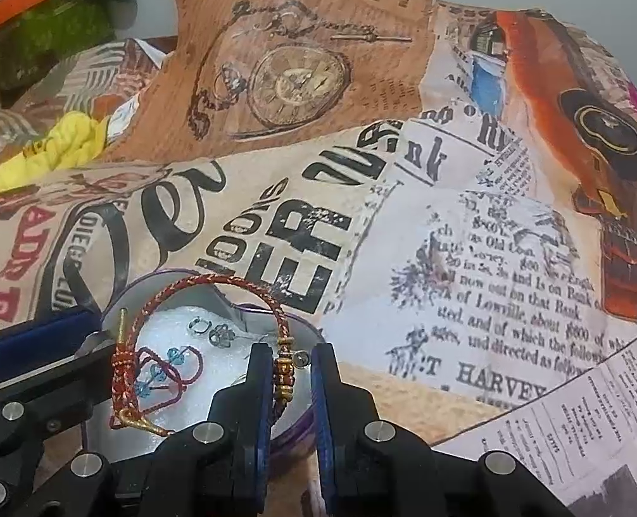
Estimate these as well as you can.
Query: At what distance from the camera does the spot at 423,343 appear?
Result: 17.6 cm.
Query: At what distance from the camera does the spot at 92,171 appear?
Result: 36.9 cm.
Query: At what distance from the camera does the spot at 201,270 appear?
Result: 20.1 cm.
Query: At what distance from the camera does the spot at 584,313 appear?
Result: 17.8 cm.
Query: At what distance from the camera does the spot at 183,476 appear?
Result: 6.2 cm.
